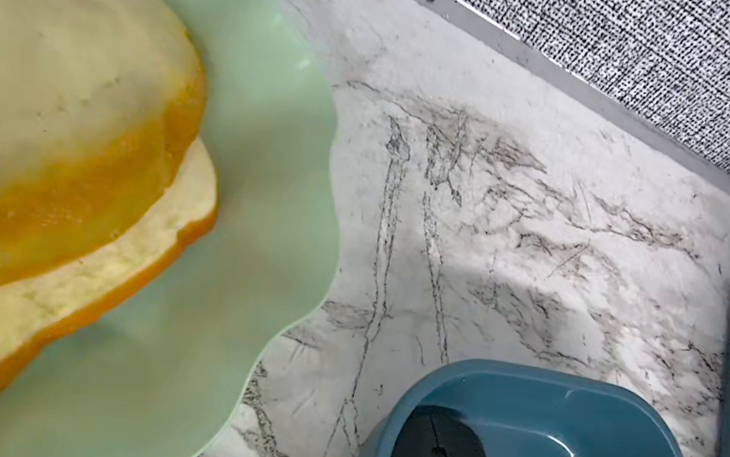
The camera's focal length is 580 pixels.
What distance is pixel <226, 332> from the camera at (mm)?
224
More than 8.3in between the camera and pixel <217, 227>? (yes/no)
Yes.
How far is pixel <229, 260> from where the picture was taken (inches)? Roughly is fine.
10
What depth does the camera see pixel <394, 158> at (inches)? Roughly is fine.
13
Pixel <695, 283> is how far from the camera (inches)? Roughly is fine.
15
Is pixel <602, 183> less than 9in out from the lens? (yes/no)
No.
